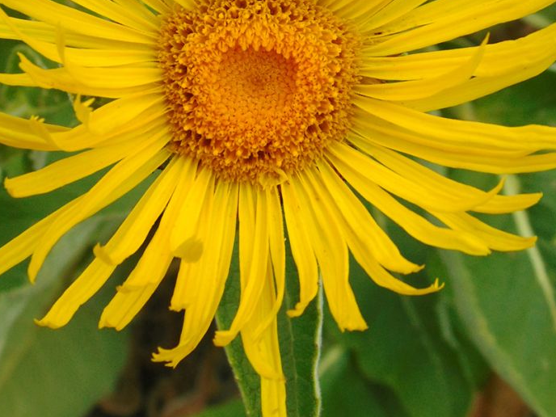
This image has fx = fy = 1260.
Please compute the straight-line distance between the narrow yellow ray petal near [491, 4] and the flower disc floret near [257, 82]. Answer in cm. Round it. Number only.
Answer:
3
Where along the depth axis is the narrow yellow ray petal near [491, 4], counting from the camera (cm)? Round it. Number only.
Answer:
13
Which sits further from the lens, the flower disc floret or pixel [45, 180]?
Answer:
flower disc floret
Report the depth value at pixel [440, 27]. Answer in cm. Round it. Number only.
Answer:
13
